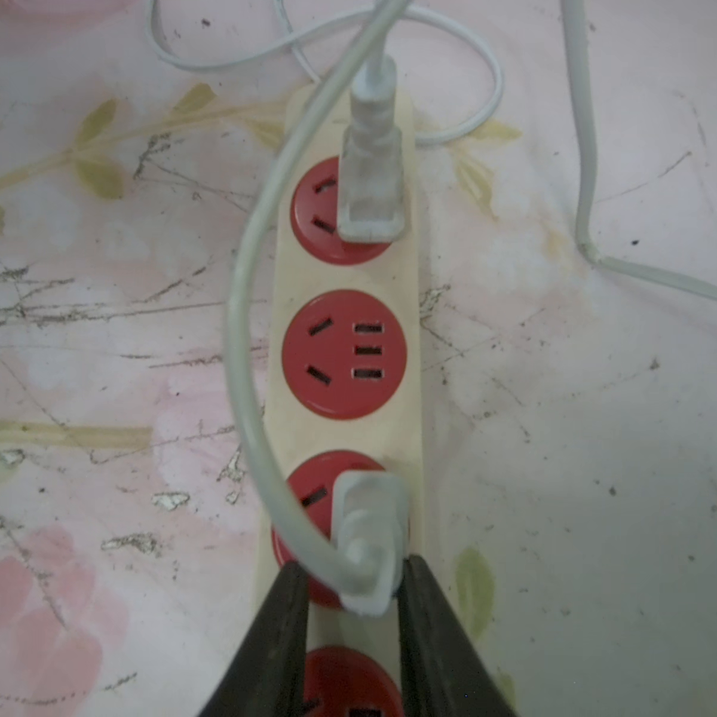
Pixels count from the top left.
in gripper frame, up/down to the cream power strip at pixel (350, 277)? Roughly is fine. Reply in plain English. Roughly 0.05m up.
what's the forward distance to the cream power strip at pixel (350, 277) from the fingertips along the gripper's axis
Roughly is fine. Reply in plain English. Still 0.06m.
